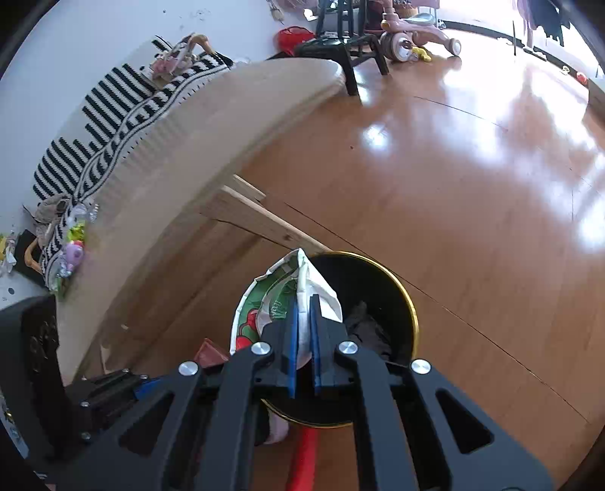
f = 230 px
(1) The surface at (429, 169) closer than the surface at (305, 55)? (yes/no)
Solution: Yes
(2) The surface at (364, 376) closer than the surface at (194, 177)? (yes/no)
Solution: Yes
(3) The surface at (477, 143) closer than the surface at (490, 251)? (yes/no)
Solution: No
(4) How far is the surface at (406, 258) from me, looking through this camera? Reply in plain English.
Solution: Close to 56.3 cm.
